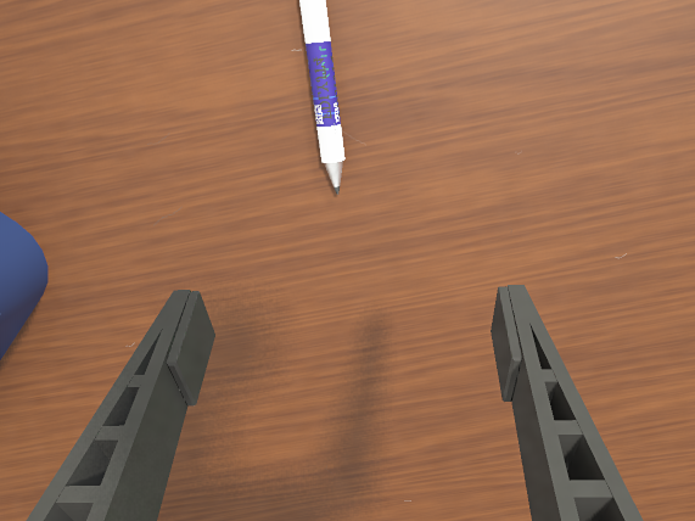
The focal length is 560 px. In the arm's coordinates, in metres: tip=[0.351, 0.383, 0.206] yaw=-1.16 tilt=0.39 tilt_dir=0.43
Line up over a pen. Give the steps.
Pen: at (321, 76)
Where the gripper would land: (371, 188)
Gap right in the picture ≈ -0.016 m
Gap up in the picture ≈ 0.044 m
Picture right, in the arm's axes = (cos(yaw), sin(yaw)) = (cos(-1.16), sin(-1.16)) = (0.399, -0.917)
Picture up, in the arm's axes = (-sin(yaw), cos(yaw)) = (0.917, 0.399)
Move = gap right · picture right + gap up · picture up = -0.016 · (0.399, -0.917) + 0.044 · (0.917, 0.399) = (0.034, 0.032) m
Goal = tip + move = (0.351, 0.383) + (0.034, 0.032) = (0.385, 0.415) m
Length of the move = √(0.034² + 0.032²) = 0.047 m
Lined up to begin with (within 0.02 m)? 0.047 ≥ 0.02, so no
